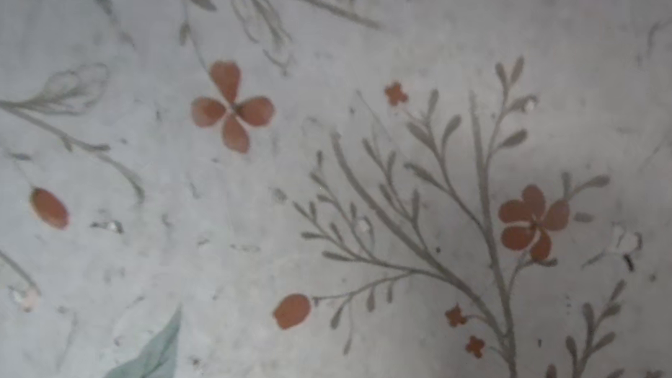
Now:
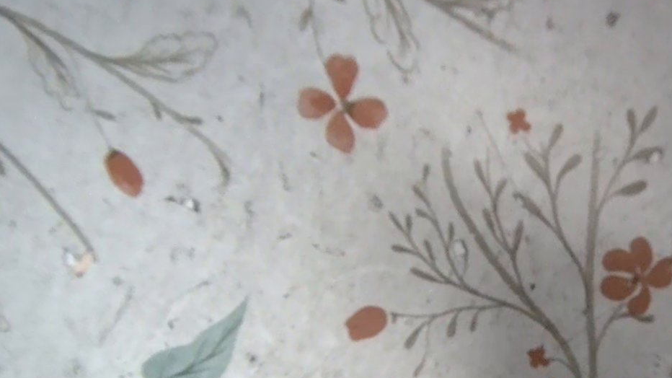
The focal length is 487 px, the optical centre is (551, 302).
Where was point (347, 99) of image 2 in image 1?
[236, 102]
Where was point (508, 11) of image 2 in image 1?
out of view
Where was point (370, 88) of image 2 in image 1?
[254, 88]
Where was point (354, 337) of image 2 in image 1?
[283, 326]
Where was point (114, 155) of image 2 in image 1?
[37, 193]
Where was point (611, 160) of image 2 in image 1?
[489, 115]
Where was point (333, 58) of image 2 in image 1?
[215, 66]
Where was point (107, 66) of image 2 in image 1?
[16, 111]
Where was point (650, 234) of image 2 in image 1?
[539, 180]
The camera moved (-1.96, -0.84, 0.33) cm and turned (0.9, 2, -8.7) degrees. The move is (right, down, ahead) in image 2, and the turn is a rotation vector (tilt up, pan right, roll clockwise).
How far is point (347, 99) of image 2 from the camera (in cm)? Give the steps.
Same point in image 1: (236, 102)
Lens distortion: small, but non-square pixels can throw off triangulation
Estimated depth ≈ 8.3 cm
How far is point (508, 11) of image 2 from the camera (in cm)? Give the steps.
Same point in image 1: out of view, so can't triangulate
Estimated depth ≈ 8.0 cm
